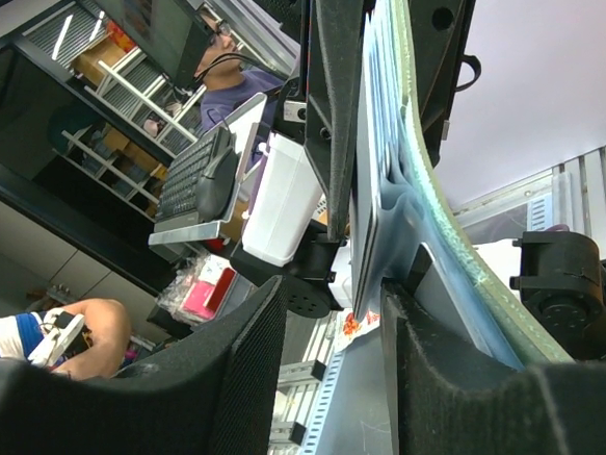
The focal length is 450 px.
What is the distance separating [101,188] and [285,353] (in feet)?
13.113

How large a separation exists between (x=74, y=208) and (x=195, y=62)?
3.926 metres

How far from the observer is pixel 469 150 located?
691 mm

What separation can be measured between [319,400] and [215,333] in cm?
70.5

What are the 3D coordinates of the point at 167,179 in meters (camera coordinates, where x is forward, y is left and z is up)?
(0.873, 0.251, 0.090)

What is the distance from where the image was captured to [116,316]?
1135 mm

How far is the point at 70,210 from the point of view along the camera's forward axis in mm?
4004

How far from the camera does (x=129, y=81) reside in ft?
13.548

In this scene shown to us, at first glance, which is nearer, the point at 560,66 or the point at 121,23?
the point at 560,66

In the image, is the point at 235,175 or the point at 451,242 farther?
the point at 235,175

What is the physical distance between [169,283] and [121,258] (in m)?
0.494

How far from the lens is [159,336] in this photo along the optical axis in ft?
14.463

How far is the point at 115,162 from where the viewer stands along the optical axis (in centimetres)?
448.8

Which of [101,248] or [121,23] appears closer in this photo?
[121,23]

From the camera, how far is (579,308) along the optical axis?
1.166 ft

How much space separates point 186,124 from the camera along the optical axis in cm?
437.5

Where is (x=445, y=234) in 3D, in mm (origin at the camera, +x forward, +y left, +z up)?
(101, -33, -2)

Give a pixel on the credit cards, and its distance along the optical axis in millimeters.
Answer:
(364, 210), 132 millimeters
